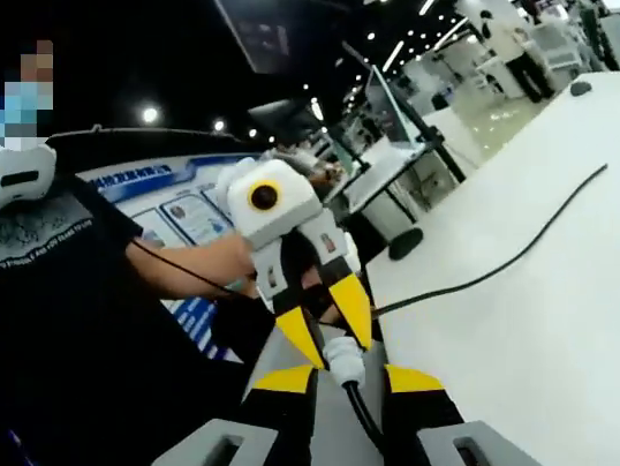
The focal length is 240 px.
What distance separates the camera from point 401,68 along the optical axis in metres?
4.286

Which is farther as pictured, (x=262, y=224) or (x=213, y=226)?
(x=213, y=226)

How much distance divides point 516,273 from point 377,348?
26.3 centimetres

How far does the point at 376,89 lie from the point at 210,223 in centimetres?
190.9

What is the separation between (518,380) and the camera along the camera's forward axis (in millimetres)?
141

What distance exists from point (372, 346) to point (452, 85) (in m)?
5.666

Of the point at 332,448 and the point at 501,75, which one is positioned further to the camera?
the point at 501,75

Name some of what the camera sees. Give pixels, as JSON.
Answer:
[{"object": "thin black cable", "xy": [362, 411]}, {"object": "cable gland", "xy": [342, 361]}]

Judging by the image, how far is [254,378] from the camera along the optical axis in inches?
11.05

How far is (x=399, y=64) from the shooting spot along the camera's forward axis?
13.993 ft

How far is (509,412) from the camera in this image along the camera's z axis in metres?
0.121

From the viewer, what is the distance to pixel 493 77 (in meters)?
2.465

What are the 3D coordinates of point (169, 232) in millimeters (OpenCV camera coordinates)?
(-1069, -22, 1637)

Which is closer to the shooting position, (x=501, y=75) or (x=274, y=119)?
(x=274, y=119)

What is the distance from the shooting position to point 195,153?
2.569 m

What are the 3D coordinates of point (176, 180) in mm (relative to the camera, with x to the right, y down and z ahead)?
(-1251, -501, 2002)

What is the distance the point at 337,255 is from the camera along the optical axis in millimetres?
173

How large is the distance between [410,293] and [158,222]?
179.8 cm
